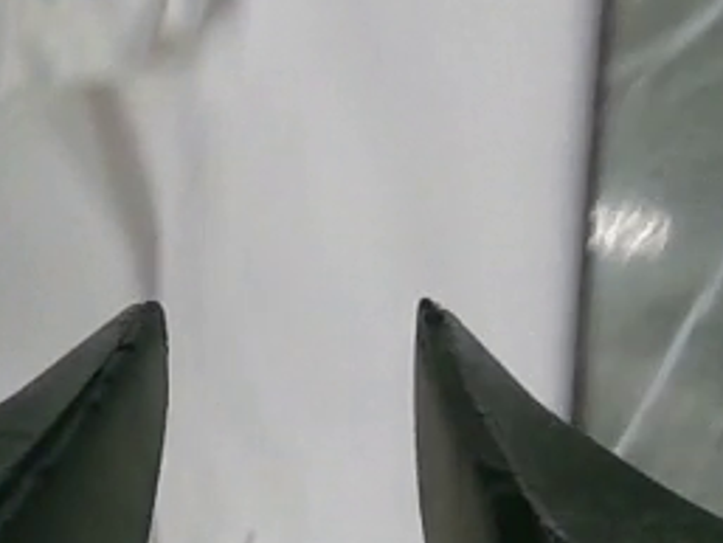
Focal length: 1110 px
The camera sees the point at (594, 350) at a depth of 0.26 m.
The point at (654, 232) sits 0.25 m from the camera.
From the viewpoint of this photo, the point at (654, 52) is 0.23 m away.
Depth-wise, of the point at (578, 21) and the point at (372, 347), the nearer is the point at (578, 21).
